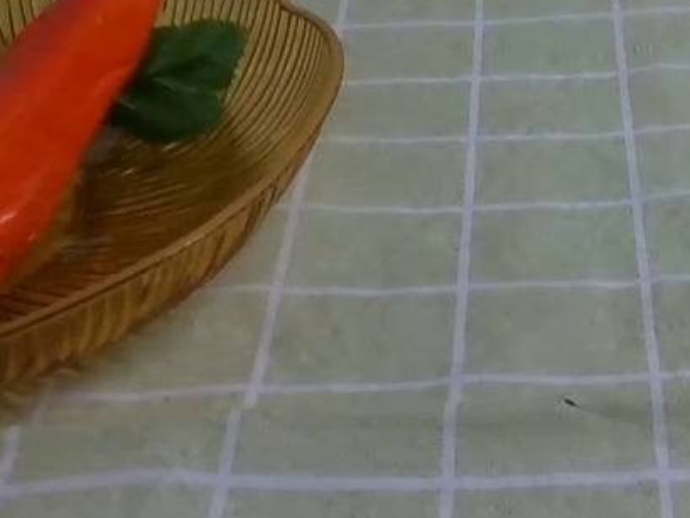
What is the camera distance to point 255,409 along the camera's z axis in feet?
1.24

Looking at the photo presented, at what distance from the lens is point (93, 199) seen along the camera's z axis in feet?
1.53

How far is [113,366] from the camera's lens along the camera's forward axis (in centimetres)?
39.8

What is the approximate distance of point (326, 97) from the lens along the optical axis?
43.0 cm

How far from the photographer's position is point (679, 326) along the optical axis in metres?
0.39

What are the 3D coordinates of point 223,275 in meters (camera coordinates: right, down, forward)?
(-0.032, 0.005, 0.429)

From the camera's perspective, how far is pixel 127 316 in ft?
1.24

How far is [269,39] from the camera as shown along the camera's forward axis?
19.01 inches

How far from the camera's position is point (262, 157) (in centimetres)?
44.0

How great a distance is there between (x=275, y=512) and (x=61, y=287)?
111 millimetres

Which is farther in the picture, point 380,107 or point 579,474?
point 380,107

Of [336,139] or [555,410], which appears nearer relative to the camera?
[555,410]

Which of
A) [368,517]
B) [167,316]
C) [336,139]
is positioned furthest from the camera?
[336,139]

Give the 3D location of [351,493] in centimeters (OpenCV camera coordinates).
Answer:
(0.2, 5.3, 34.9)

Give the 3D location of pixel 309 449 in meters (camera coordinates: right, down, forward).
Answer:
(-0.008, 0.044, 0.363)

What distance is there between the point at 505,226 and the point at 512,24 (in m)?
0.14

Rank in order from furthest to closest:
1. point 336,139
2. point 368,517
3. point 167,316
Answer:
1. point 336,139
2. point 167,316
3. point 368,517

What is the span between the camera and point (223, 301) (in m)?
0.42

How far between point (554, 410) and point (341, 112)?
0.572ft

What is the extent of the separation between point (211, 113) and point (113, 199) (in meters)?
0.04

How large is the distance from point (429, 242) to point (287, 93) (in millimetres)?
62

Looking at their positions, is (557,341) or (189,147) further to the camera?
(189,147)

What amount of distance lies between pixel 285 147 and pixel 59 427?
0.09 metres
